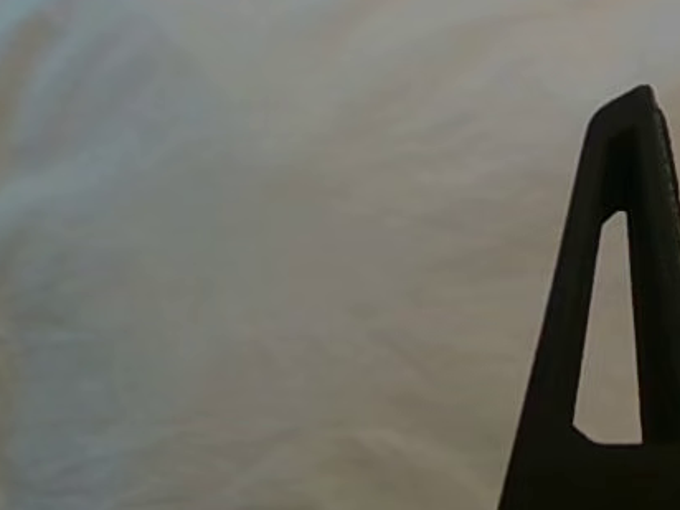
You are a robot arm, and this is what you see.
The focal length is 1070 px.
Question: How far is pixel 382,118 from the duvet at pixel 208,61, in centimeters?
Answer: roughly 6.0 cm

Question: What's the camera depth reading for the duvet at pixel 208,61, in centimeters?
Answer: roughly 34.7 cm

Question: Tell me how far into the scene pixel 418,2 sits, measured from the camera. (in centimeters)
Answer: roughly 33.1 cm

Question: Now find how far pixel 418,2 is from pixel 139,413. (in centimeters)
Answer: roughly 15.4 cm

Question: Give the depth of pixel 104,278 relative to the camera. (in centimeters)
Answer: roughly 36.3 cm

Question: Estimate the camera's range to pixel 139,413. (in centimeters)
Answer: roughly 36.2 cm

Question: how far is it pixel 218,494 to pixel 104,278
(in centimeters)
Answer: roughly 7.6 cm

